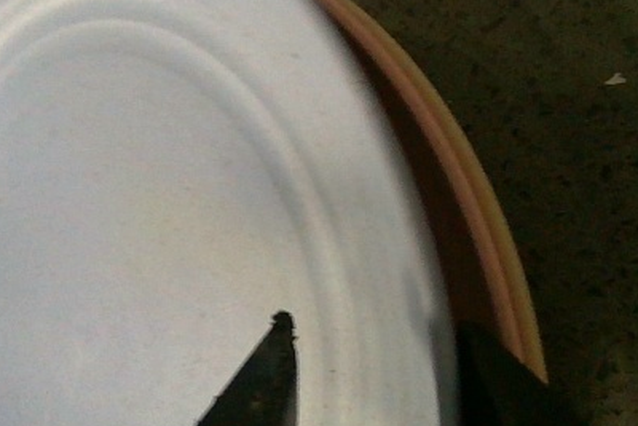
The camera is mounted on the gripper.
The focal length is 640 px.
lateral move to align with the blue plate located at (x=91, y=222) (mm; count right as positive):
-68
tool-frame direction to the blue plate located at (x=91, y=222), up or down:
down
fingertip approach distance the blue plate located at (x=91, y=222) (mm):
68
